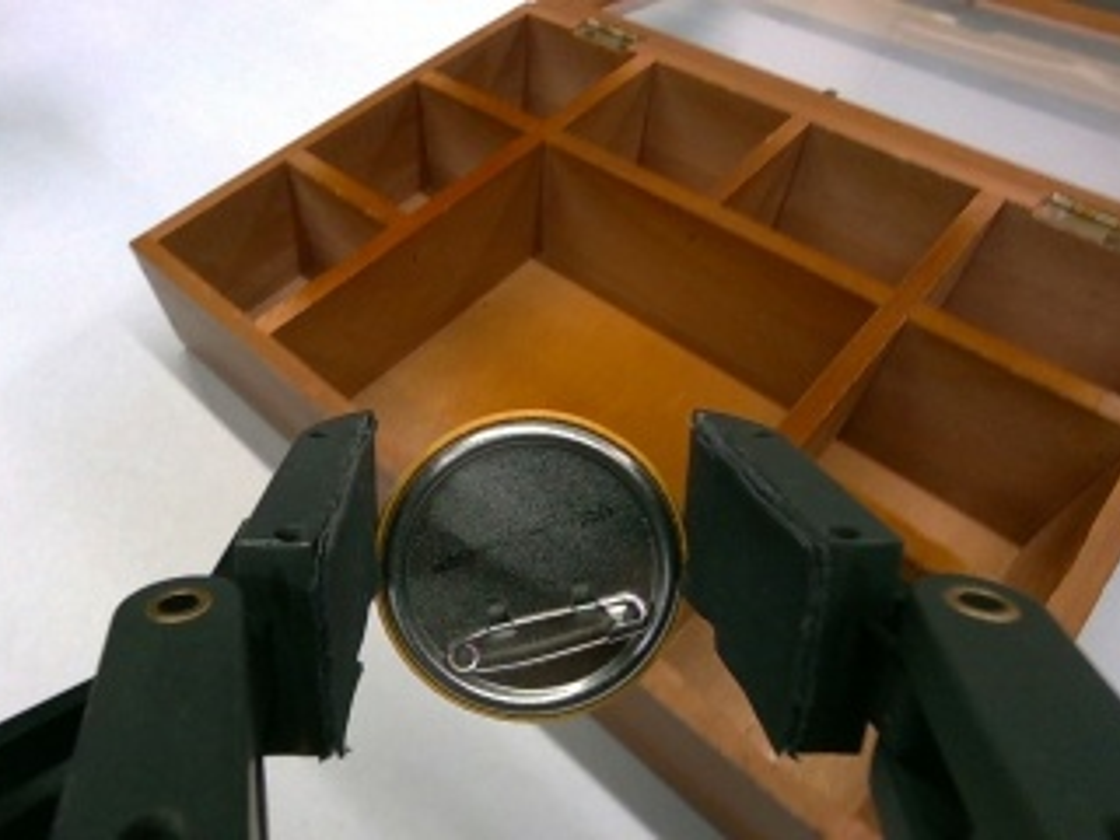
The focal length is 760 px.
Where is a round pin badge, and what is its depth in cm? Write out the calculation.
Location: (533, 565)
Opposite edges: (530, 418), (530, 715)
Apparent size = 715 − 418 = 297 px
Physical size ≈ 3.6 cm
Distance = focal length × physical size ÷ apparent size = 760 × 3.6 ÷ 297 = 9.2 cm
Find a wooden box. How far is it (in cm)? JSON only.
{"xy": [708, 229], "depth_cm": 22.9}
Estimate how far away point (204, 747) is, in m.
0.051
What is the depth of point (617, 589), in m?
0.093
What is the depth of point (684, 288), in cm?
25.0
